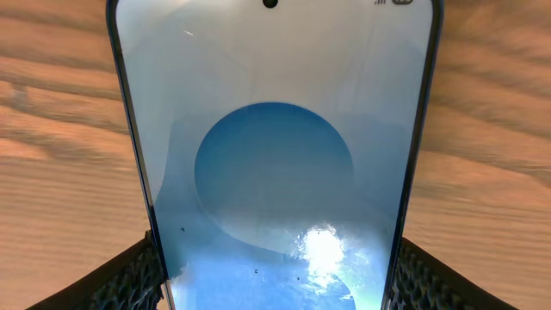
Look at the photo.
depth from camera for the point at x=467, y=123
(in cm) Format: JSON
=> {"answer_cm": 10.2}
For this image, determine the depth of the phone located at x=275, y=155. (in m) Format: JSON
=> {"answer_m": 0.073}
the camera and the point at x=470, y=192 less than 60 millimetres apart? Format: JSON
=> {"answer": false}
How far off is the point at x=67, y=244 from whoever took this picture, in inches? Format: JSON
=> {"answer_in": 4.8}
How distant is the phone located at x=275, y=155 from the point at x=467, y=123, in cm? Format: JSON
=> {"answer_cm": 7.7}
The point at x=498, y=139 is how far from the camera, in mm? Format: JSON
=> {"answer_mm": 104}
